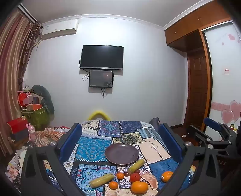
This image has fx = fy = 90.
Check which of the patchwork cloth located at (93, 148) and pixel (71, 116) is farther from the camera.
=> Pixel (71, 116).
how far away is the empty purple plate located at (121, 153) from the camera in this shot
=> 0.48 metres.
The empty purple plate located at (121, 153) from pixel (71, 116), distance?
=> 1.36 metres.
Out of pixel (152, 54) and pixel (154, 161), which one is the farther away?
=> Pixel (152, 54).
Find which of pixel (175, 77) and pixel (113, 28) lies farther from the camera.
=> Pixel (175, 77).
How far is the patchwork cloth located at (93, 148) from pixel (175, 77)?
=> 2.15 metres.
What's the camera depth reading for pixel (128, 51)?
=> 1.58 metres.
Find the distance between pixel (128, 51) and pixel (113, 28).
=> 0.60 metres.
